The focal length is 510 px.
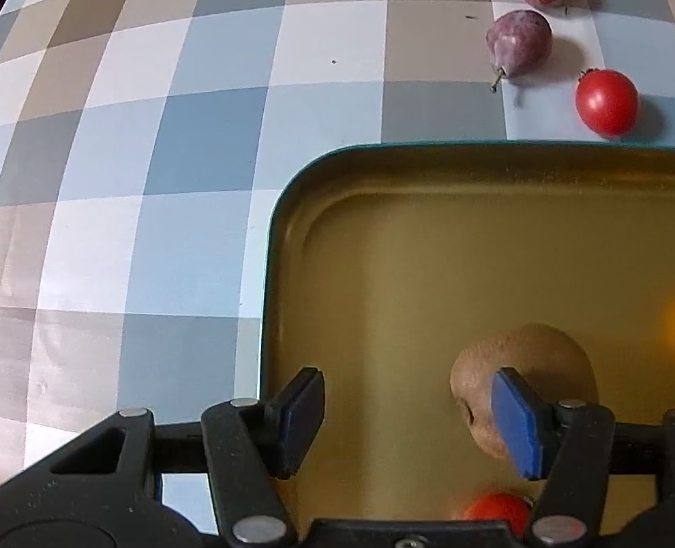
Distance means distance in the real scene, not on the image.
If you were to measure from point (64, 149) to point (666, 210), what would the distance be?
34.9cm

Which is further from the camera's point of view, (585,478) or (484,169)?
(484,169)

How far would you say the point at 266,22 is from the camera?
28.5 cm

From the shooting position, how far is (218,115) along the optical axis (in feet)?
0.884

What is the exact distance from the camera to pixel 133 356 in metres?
0.240

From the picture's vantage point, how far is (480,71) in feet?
0.837

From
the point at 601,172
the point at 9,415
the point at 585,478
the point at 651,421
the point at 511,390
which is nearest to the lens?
the point at 585,478

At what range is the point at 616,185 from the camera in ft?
0.721

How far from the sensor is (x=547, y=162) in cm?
21.3

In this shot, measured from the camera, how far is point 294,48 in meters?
0.276

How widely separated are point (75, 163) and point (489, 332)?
0.833 ft

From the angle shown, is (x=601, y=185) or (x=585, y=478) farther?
(x=601, y=185)

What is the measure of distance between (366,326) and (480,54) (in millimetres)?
163

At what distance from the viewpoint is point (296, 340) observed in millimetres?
224

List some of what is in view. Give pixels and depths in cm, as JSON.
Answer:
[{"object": "red fruit", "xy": [496, 506], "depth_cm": 17.6}, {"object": "tomato", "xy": [607, 101], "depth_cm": 21.3}]

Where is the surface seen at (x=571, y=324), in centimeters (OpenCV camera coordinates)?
(10.5, 2.3, 21.2)

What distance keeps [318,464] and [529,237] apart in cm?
14.1

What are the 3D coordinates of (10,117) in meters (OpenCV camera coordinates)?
(-0.242, -0.108, 0.301)
